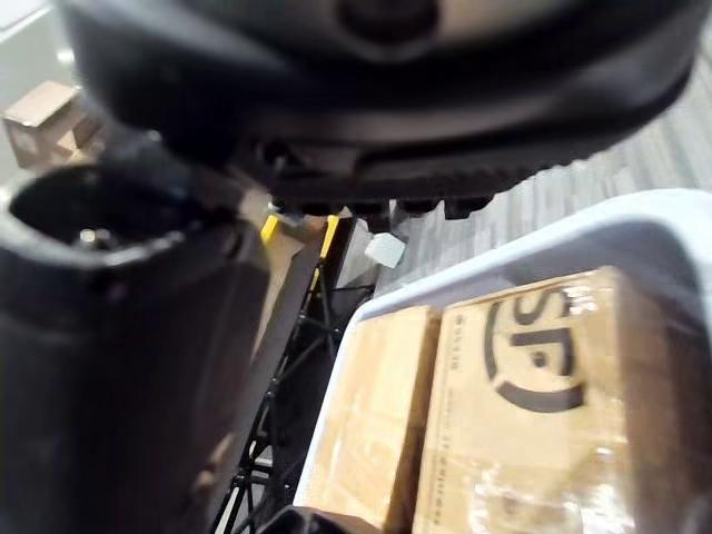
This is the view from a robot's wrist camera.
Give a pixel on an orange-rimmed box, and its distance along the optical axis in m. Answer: No orange-rimmed box in view, so I can't say.
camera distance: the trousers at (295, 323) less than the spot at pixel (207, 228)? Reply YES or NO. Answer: The camera can't see the trousers from here.
Locate a printed box and estimate the distance from the camera (m). Answer: (534, 367), 0.165m
